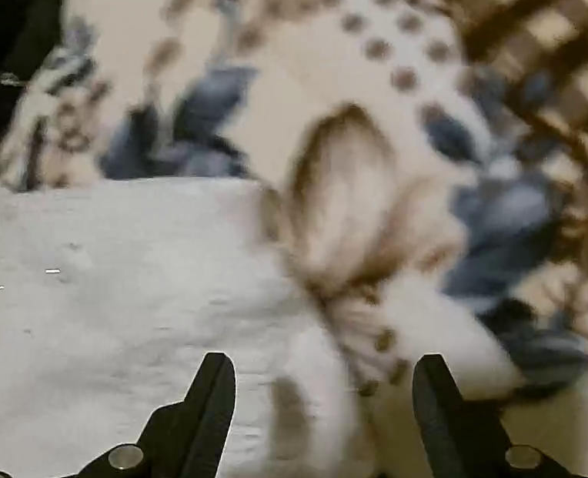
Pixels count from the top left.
the spot at pixel [297, 43] depth from viewpoint: 224 millimeters
nearer item, the spot at pixel [502, 260] vs the spot at pixel [228, 56]: the spot at pixel [502, 260]
the spot at pixel [181, 97] depth: 253 millimeters
the spot at pixel [173, 88] behind the spot at pixel [395, 125] (depth): 59 millimeters
measured depth of the spot at pixel [227, 88]: 240 millimeters
direct distance the spot at pixel [181, 97]–the spot at pixel [173, 88]: 10 millimeters
